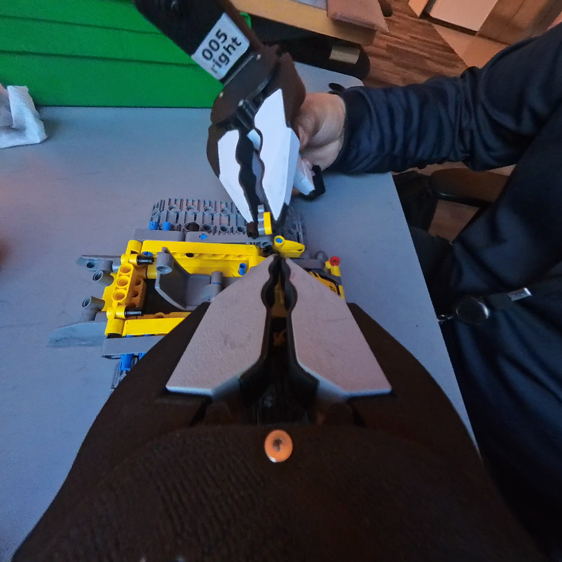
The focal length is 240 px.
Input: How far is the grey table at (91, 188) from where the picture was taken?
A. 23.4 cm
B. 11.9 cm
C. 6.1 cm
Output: A. 23.4 cm
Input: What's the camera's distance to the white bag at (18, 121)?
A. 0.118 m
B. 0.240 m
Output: B. 0.240 m
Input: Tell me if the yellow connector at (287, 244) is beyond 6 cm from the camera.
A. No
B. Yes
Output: B. Yes
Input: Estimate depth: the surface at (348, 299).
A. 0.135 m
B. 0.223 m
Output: B. 0.223 m
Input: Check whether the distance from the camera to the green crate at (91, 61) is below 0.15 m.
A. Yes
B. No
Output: B. No
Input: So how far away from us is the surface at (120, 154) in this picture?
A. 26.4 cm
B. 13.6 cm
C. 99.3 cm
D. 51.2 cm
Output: A. 26.4 cm
